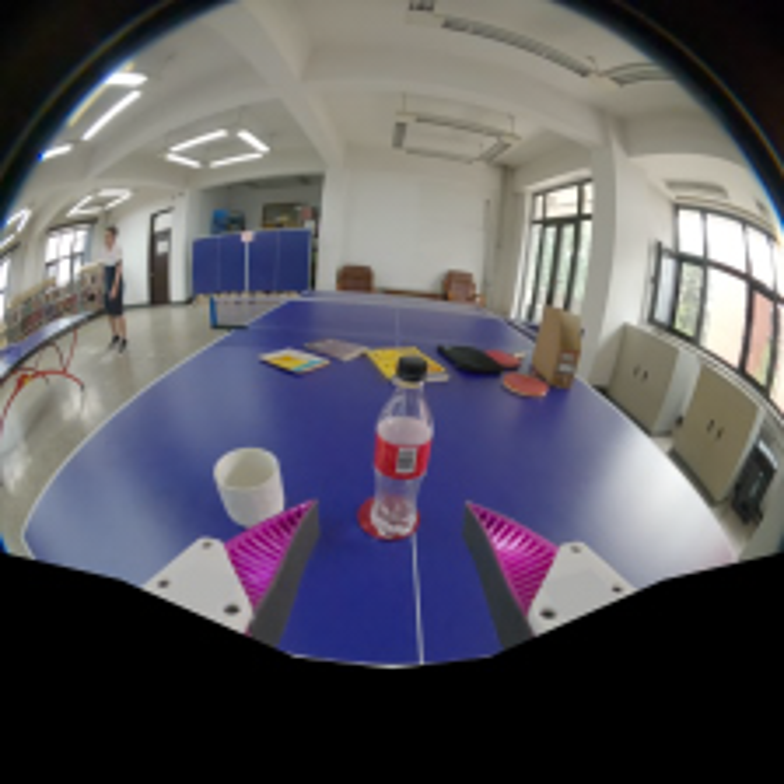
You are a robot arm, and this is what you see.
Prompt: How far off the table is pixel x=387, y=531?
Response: 16 mm

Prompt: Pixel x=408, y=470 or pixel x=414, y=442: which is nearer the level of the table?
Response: pixel x=408, y=470

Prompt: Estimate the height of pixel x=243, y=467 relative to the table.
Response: 63 mm

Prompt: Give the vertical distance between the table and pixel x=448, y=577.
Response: 0 mm

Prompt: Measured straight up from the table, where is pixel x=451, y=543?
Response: 0 mm

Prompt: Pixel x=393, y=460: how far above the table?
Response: 143 mm

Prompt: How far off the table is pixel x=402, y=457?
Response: 149 mm

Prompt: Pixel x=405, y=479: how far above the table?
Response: 119 mm

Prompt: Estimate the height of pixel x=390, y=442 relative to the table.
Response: 164 mm

